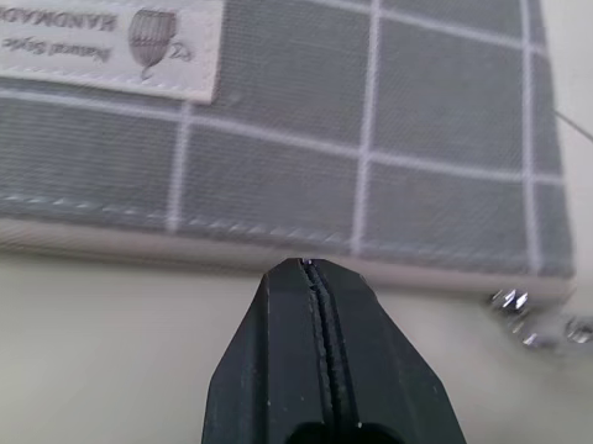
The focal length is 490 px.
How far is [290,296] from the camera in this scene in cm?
7.3

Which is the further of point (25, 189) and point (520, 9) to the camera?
point (520, 9)

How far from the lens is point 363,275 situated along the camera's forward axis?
97 millimetres

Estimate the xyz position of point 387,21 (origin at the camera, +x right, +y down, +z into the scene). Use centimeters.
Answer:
(2.0, -4.6, 11.5)

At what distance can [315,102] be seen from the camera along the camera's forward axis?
0.103 m

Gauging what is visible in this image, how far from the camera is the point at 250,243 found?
3.54 inches

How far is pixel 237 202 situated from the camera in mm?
91

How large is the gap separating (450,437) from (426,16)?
0.315 ft

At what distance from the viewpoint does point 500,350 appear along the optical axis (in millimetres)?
105

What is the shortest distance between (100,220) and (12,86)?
32 millimetres

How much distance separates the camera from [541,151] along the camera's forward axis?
117 millimetres

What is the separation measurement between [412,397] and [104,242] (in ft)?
0.188

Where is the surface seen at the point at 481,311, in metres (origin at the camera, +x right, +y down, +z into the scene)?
(0.040, 0.019, 0.108)

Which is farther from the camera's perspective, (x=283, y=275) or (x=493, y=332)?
(x=493, y=332)

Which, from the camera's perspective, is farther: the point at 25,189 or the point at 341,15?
the point at 341,15

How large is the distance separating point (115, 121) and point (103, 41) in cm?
1.7

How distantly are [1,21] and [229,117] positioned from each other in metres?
0.049

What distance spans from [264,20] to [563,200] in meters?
0.076

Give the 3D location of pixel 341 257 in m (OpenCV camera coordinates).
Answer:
(0.009, 0.007, 0.095)

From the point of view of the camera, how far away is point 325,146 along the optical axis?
0.329ft

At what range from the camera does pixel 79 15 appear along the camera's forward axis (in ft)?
0.313
